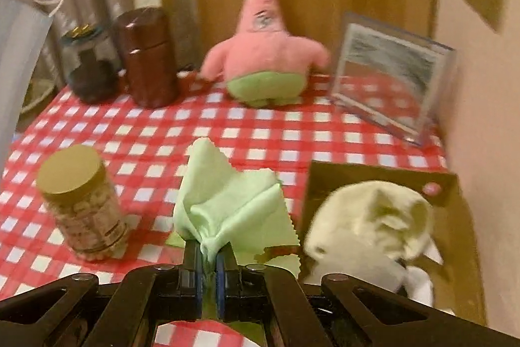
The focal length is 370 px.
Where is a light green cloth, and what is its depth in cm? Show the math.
Location: (223, 204)
Endpoints: (174, 217), (279, 182)
Size in the image = sqrt((279 - 174)^2 + (217 - 182)^2) = 111 px
Actual size ≈ 4.7 cm
Distance = focal length * actual size / size in the image = 370 * 4.7 / 111 = 15.7 cm
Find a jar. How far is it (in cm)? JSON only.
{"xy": [73, 181], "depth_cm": 43.3}
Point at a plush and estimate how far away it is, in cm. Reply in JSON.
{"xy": [264, 64], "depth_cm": 65.2}
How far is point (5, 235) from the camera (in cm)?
55.4
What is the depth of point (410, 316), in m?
0.074
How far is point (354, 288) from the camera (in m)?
0.088
